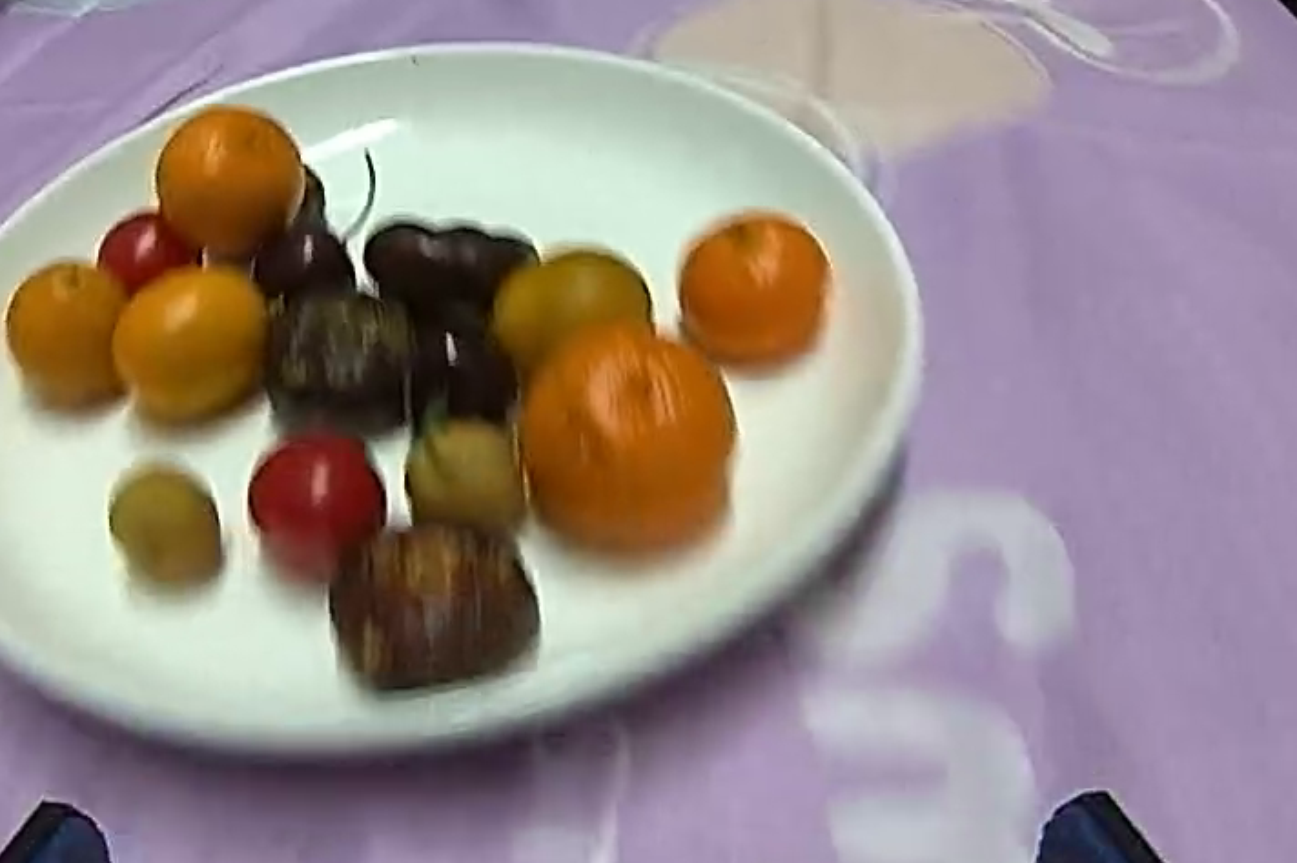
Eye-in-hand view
Would you mind estimating how wide the red tomato near column 319, row 497 is? Answer in a sentence.
The red tomato near column 319, row 497 is approximately 1.1 inches in width.
Seen from the camera, which is farther off, the white oval plate near column 552, row 144 or the red tomato near column 319, row 497? Answer in a sentence.
Of the white oval plate near column 552, row 144 and the red tomato near column 319, row 497, the more distant from the viewpoint is the white oval plate.
